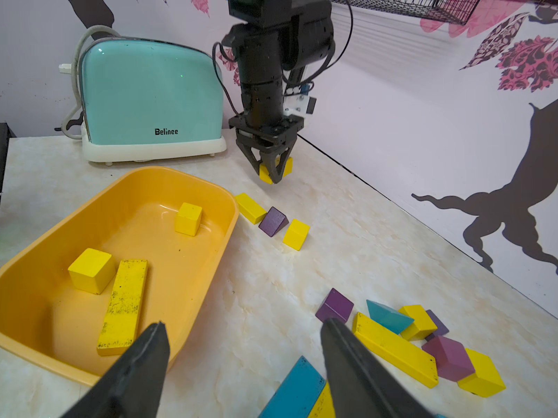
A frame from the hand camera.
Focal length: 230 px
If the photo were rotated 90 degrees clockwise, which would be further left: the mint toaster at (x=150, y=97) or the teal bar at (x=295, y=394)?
the teal bar

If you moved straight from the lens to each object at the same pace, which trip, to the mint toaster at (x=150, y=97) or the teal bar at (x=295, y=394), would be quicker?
the teal bar

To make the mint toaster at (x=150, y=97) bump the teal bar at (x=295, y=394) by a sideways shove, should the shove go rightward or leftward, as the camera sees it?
rightward

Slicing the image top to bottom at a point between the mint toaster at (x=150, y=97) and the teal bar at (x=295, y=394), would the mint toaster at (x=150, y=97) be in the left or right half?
left

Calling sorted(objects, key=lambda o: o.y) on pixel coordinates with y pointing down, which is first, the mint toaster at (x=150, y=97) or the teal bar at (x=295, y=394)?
the mint toaster

